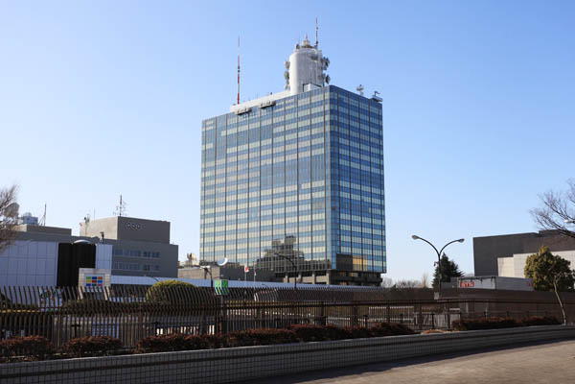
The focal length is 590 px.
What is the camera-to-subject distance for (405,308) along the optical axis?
2458cm

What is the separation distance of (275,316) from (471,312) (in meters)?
13.2

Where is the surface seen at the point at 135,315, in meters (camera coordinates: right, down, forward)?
(-4.13, 3.35, 16.11)

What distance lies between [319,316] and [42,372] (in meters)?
10.0

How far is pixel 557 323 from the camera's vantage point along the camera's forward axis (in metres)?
34.8

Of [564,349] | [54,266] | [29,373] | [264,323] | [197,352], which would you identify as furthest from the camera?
[54,266]

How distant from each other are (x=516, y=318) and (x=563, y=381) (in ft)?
57.4

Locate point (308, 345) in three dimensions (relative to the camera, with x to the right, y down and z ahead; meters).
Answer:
(0.64, 4.73, 18.34)

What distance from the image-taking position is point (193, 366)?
50.8 feet

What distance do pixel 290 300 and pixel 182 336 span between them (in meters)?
5.21

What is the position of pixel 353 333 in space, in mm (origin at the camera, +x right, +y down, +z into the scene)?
(2303, 4959, 20781)

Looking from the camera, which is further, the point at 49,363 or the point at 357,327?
the point at 357,327

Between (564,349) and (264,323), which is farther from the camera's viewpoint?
(564,349)

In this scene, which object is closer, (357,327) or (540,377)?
(540,377)

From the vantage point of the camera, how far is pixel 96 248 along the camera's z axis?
238ft

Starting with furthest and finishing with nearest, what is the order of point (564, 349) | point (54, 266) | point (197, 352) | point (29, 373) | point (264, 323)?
point (54, 266) → point (564, 349) → point (264, 323) → point (197, 352) → point (29, 373)

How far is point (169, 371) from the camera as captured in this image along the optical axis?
49.3 ft

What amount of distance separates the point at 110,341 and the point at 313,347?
6.41m

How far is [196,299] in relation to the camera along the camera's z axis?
57.3ft

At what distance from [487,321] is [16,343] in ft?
71.0

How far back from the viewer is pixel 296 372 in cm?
1784

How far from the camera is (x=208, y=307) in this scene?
17531 mm

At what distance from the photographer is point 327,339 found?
1980 cm
